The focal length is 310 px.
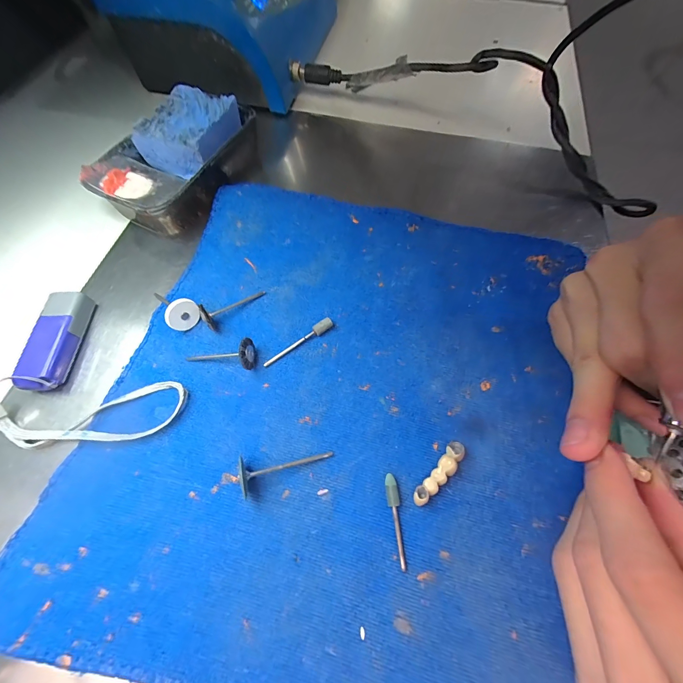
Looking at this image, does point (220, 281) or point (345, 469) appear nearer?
point (345, 469)

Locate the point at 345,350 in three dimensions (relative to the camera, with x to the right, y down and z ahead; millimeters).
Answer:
(3, 6, 191)

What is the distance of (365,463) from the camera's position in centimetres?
16.4

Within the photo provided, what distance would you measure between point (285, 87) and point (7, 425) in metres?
0.338

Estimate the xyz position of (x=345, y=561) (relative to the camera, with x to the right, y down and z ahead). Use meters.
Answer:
(0.002, 0.104, 0.146)

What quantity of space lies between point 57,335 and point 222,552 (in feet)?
0.507

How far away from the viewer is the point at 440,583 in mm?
142

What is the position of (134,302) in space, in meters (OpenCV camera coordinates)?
(-0.139, -0.026, 0.206)

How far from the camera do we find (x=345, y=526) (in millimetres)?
152

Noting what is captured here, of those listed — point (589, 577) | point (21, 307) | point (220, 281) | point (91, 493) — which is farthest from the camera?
point (21, 307)

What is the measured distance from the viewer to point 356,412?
0.175 meters

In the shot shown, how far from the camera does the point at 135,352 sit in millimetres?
190

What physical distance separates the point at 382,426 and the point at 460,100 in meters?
0.322

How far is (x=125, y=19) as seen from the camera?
10.13 inches

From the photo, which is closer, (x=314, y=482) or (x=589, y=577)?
(x=589, y=577)

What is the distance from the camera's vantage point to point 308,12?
1.068 feet

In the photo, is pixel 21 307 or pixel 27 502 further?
pixel 21 307

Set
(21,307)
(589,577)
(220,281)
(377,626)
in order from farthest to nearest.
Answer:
(21,307)
(220,281)
(377,626)
(589,577)

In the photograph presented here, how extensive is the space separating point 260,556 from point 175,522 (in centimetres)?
4.5

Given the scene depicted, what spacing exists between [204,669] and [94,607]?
5.6 cm

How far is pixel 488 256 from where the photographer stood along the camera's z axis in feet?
0.744

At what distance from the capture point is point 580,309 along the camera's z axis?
163 mm

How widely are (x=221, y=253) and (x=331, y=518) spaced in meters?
0.185
